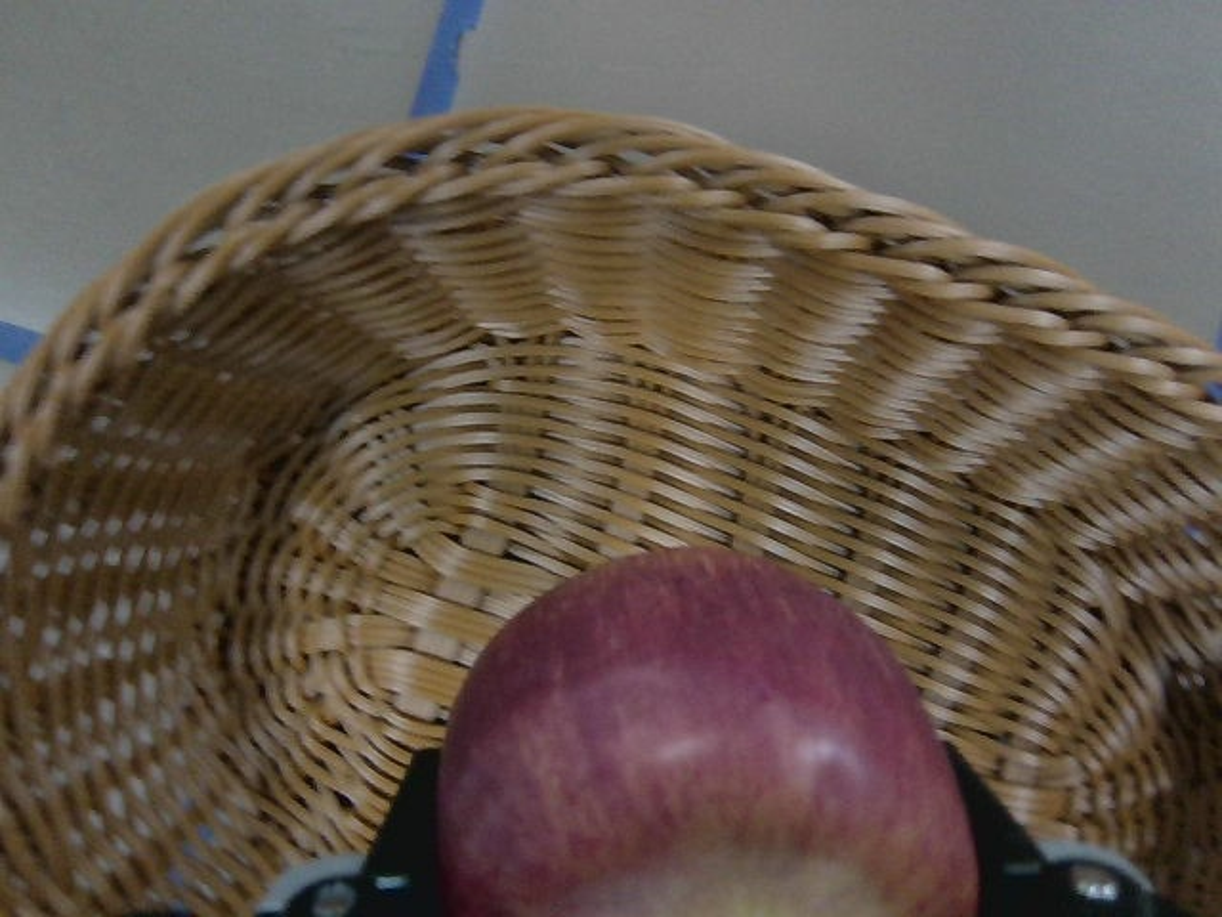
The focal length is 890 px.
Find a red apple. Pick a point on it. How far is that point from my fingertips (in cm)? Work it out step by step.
Where the fingertips would meet: at (680, 780), depth ≈ 16.0 cm
Red apple: at (684, 740), depth ≈ 13.0 cm
Forward = object depth − fingertip depth = 13.0 − 16.0 = -3.0 cm
Right of the fingertips ≈ -0.2 cm
Down from the fingertips ≈ -1.7 cm
Total distance = √(forward² + right² + down²) = √((-3.0)² + (-0.2)² + (-1.7)²) = 3.5 cm
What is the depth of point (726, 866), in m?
0.126
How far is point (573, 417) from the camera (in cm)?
22.8
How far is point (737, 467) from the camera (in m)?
0.229
